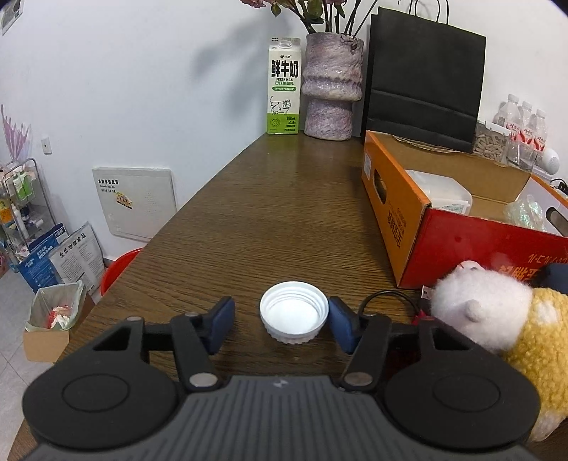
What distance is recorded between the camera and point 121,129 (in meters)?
0.760

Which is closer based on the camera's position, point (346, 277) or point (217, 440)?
point (217, 440)

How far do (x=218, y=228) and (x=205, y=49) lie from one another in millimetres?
621

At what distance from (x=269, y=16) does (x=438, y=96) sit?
455 mm

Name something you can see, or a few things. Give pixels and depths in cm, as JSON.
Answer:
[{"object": "dark wood-grain table", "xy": [270, 213], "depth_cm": 27.9}]

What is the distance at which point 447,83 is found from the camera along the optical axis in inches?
16.24

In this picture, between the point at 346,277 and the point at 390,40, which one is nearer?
the point at 346,277

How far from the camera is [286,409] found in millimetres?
49

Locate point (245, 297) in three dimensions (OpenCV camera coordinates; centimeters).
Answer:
(-2.6, 4.3, 18.3)

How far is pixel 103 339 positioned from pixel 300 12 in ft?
1.976

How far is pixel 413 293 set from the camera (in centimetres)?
18.5

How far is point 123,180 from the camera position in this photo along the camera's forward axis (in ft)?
2.849

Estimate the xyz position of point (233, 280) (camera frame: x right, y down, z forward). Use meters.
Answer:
(-0.036, 0.033, 0.196)

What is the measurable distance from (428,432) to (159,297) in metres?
0.184

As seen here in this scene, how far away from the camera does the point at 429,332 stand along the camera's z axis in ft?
0.263

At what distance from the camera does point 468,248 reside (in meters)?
0.155

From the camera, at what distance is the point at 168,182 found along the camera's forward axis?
2.747 ft

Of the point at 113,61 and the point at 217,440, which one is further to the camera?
the point at 113,61
